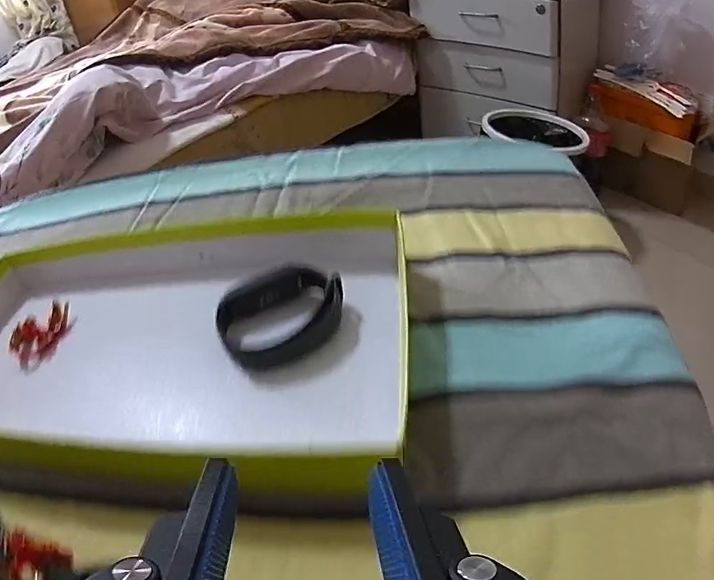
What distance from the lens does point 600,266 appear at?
0.898 ft

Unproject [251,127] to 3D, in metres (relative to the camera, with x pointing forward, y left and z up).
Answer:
(0.980, 0.207, 0.335)

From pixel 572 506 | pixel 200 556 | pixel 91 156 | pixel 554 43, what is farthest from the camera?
pixel 554 43

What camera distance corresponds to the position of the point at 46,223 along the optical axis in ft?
1.294

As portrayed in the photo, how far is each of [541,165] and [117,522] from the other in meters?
0.368

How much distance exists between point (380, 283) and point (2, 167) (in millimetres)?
704

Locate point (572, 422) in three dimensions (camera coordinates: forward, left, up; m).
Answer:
(0.195, -0.093, -0.053)

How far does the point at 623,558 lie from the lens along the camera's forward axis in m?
0.148

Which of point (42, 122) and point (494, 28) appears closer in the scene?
point (42, 122)

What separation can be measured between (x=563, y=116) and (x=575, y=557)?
3.966 feet

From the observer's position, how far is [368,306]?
26.4cm

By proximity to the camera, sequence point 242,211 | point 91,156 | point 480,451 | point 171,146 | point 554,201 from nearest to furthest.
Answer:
point 480,451, point 554,201, point 242,211, point 91,156, point 171,146

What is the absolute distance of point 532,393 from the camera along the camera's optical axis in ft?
0.688

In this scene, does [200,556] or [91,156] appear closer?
[200,556]

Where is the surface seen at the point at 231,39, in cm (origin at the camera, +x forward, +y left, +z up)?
(101.9, 26.4, 57.1)

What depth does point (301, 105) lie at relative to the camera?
105.7 cm

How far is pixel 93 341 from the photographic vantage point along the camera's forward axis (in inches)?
10.33

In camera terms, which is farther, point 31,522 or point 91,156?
point 91,156

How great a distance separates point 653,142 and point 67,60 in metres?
2.159

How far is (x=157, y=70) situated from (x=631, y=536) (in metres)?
1.047

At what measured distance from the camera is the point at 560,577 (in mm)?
147

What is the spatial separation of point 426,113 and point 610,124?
1.670ft

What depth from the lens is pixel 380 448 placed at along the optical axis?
158mm
